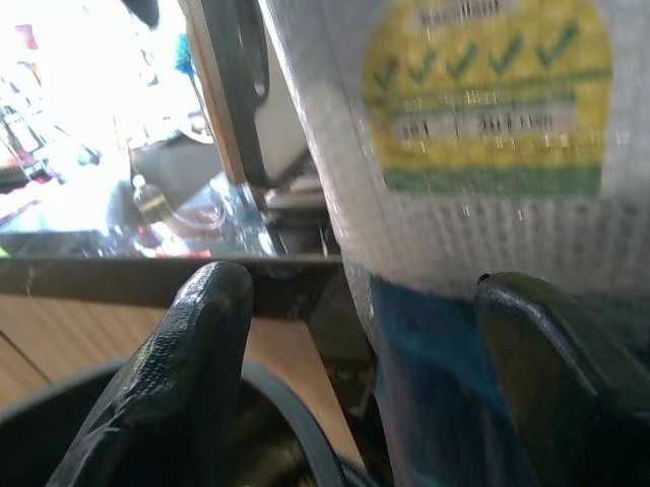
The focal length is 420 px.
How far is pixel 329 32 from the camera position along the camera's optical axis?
160 mm

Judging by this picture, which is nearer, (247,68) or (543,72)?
(543,72)

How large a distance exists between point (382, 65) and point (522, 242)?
0.099 metres

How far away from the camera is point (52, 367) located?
3.314ft

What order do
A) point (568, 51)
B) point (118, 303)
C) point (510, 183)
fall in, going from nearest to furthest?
point (568, 51) < point (510, 183) < point (118, 303)

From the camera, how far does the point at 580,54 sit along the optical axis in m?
0.127

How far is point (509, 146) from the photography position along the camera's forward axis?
15.6 cm

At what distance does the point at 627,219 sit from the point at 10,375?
4.338ft

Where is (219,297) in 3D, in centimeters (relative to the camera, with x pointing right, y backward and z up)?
(-2.1, -8.0, -1.1)

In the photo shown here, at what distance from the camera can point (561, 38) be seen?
0.125 meters

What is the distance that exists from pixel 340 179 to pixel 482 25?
9.9 centimetres

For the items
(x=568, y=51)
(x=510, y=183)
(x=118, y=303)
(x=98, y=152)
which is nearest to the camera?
(x=568, y=51)

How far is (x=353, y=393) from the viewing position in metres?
0.566

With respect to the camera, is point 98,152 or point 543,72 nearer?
point 543,72

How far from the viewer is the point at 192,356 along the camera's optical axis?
0.213 feet

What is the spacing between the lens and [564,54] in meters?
0.128

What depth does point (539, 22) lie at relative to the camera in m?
0.124

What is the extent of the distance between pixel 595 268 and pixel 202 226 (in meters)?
0.534

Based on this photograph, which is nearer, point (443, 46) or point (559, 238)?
point (443, 46)

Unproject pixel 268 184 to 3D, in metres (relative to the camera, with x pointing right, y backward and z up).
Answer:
(-0.061, -0.414, 0.060)

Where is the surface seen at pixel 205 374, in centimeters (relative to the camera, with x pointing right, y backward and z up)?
(-2.0, -6.6, -2.1)

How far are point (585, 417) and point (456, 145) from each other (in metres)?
0.123

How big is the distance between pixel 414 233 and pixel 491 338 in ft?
0.392
